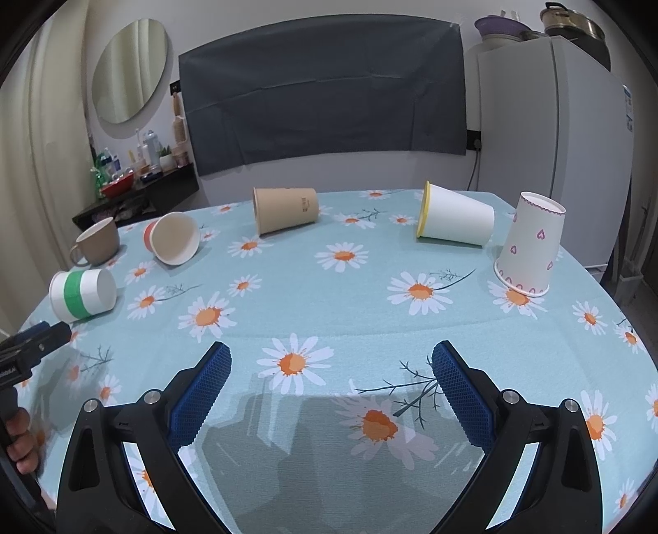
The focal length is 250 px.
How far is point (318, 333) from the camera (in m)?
0.197
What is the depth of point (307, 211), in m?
0.344
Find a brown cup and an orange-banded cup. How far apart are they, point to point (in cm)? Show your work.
Brown cup: pixel (286, 210), depth ≈ 33.0 cm
Orange-banded cup: pixel (173, 238), depth ≈ 30.0 cm
Gap in the image plane ≈ 16.2 cm
Depth gap = 33.0 - 30.0 = 3.0 cm
Total distance = √(gap in the image plane² + depth gap²) = √(16.2² + 3.0²) = 16.5 cm
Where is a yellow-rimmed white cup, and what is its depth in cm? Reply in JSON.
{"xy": [457, 224], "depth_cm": 26.4}
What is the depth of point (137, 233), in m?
0.457
